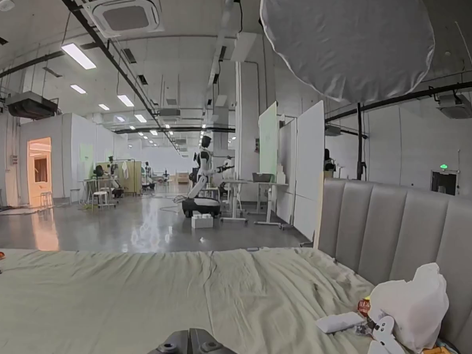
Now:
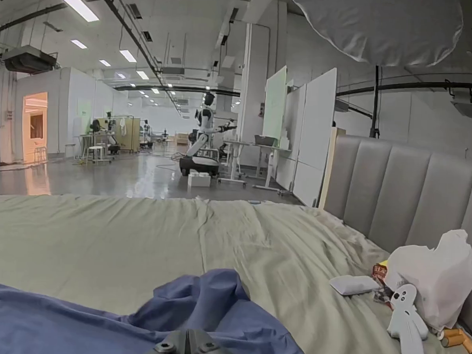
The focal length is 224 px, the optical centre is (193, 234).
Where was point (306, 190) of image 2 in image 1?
[306, 222]
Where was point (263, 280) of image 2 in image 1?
[259, 327]
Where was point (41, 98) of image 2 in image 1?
[45, 143]
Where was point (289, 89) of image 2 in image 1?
[281, 124]
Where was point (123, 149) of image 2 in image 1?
[127, 192]
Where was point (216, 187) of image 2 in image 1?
[219, 227]
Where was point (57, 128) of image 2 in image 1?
[61, 172]
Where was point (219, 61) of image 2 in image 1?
[212, 100]
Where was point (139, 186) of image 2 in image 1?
[143, 228]
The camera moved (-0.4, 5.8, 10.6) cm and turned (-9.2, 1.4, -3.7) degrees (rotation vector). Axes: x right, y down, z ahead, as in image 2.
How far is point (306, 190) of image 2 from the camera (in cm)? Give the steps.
In image 1: (306, 222)
Lens distortion: too large to triangulate
Depth ≈ 263.9 cm
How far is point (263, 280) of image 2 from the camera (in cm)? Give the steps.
In image 1: (259, 327)
Lens distortion: too large to triangulate
Depth ≈ 41.0 cm
